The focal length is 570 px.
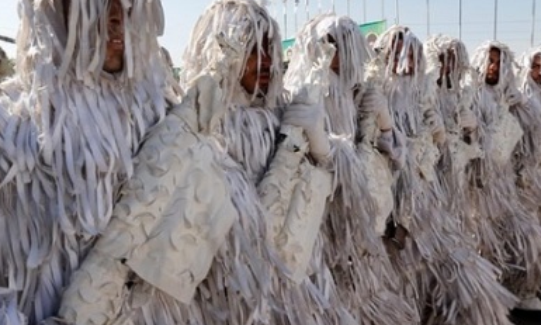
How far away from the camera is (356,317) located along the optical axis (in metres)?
2.33

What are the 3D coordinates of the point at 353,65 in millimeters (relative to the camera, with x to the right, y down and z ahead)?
(391, -456, 2637)

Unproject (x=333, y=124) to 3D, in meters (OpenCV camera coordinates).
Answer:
(0.29, -0.17, 2.55)

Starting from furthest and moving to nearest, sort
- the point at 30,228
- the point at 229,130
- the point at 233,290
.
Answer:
the point at 229,130, the point at 233,290, the point at 30,228

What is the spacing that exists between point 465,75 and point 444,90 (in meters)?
0.44

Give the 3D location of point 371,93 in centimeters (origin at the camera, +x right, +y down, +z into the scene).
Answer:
(49, -33, 270)

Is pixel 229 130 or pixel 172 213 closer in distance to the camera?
pixel 172 213

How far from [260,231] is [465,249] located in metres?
1.93

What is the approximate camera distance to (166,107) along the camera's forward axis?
56.5 inches

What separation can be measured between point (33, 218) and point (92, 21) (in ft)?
1.46

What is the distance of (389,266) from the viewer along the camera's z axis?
8.81ft

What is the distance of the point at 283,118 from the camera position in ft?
6.55

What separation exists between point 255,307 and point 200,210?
1.19 feet

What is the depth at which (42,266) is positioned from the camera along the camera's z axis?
4.00 ft

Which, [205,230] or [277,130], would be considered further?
[277,130]

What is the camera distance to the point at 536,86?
181 inches

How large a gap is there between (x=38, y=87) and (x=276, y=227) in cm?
85

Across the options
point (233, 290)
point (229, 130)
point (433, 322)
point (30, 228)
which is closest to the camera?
point (30, 228)

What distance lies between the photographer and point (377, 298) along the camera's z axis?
2.44 meters

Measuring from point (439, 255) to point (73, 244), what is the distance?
2.25 meters

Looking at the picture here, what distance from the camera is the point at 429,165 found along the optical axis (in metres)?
3.11

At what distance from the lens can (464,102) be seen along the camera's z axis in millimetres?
3641

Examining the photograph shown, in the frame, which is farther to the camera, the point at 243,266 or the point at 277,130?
the point at 277,130
